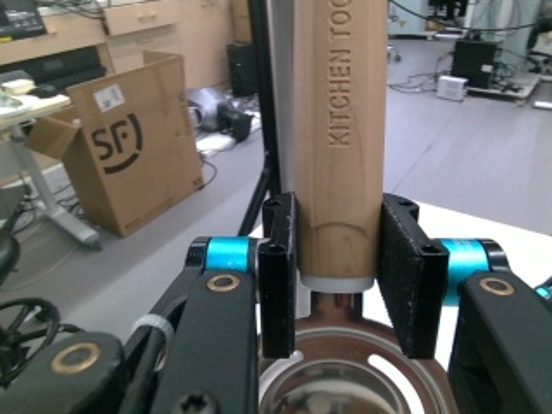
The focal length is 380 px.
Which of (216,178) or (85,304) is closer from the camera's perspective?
(85,304)

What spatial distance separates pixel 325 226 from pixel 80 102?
1513 mm

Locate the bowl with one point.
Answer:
[340,380]

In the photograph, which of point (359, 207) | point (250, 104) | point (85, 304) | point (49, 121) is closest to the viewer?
point (359, 207)

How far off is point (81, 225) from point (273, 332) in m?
1.81

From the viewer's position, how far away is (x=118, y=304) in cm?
136.9

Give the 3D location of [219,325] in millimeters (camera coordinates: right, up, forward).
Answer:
(-9, -19, 61)

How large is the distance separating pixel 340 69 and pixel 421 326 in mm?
61

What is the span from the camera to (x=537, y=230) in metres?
1.52

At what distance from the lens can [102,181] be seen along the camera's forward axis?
5.045 ft

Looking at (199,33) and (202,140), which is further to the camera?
(199,33)

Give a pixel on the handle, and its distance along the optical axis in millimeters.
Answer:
(340, 130), 92 millimeters

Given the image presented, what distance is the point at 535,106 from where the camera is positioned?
2.67 metres

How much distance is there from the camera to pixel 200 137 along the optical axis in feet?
8.12

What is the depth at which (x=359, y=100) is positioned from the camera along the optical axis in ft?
0.30

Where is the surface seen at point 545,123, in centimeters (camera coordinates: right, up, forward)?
(183.8, 57.1, 241.8)

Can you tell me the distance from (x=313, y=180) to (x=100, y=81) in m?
1.53

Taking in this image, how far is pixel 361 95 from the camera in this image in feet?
0.30

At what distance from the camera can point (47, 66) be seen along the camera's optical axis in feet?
7.11
